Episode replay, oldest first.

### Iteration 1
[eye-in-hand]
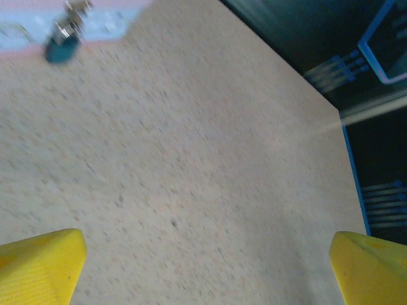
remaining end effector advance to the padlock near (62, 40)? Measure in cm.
The padlock near (62, 40) is 15.6 cm ahead.

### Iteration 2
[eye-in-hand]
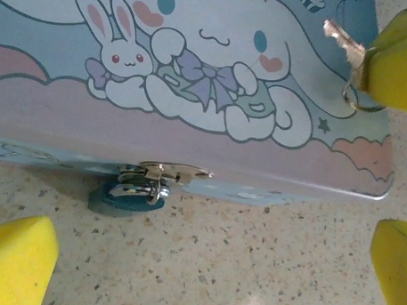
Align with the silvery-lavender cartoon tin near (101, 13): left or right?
It's left for the silvery-lavender cartoon tin near (101, 13).
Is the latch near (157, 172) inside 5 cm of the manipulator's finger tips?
yes
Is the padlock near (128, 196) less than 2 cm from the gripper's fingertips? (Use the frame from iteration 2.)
no
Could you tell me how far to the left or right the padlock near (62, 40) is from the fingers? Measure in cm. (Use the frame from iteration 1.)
12.2 cm to the left.
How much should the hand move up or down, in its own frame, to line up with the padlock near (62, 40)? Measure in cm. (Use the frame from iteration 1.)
Roughly 6.3 cm up.
